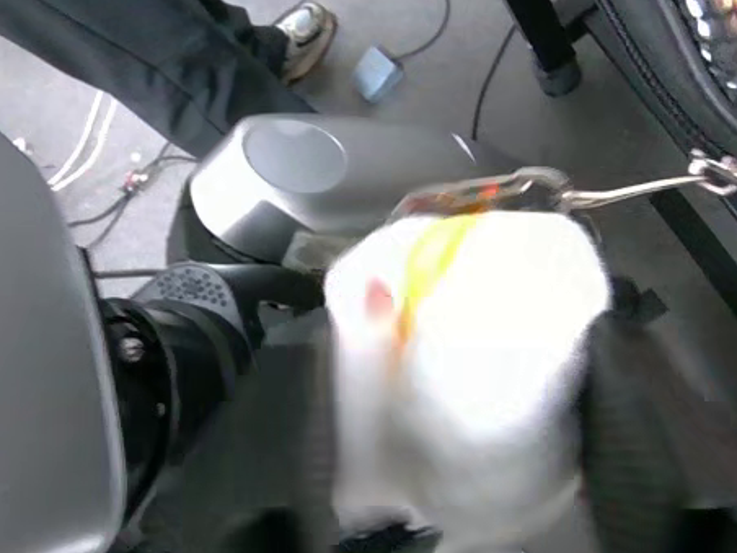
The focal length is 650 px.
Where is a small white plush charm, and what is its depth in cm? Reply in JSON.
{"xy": [462, 315], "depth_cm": 9.0}
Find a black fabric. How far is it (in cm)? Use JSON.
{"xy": [183, 59], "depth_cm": 82.4}
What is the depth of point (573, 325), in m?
0.081
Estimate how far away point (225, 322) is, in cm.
27.8
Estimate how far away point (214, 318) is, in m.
0.267
